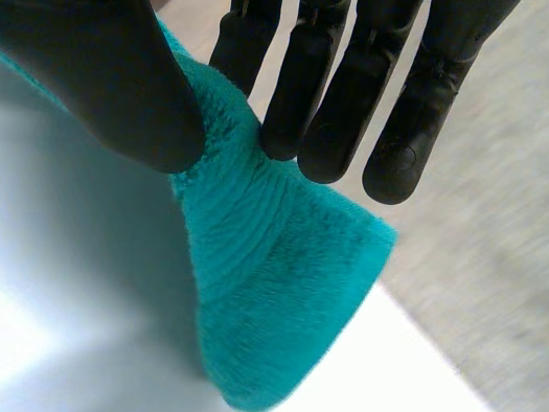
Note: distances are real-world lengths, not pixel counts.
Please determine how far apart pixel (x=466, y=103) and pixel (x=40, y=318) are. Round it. About 57cm.
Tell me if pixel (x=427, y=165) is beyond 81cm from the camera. No.
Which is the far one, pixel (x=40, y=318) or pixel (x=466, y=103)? Pixel (x=466, y=103).
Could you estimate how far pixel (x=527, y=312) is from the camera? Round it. About 55cm.
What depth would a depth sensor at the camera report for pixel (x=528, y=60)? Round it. About 54cm.
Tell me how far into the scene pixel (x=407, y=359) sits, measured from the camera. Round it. About 51cm.
